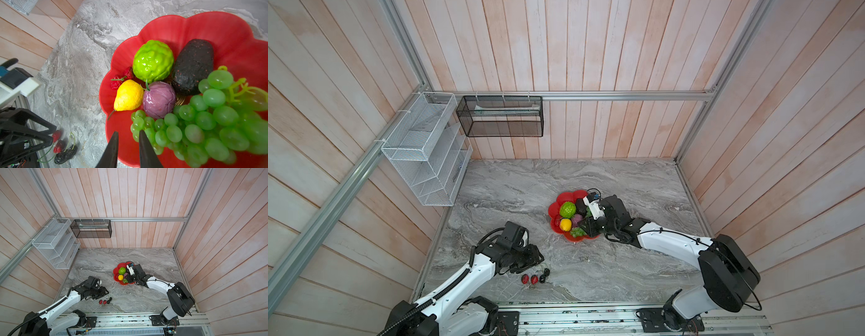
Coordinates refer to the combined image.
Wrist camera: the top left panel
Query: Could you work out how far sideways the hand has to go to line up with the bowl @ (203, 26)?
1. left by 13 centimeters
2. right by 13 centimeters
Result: 2.
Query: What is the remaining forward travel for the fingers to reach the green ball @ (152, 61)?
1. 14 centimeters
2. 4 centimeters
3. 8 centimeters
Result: 3.
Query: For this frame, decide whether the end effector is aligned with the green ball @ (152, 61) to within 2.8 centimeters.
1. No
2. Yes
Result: 1.
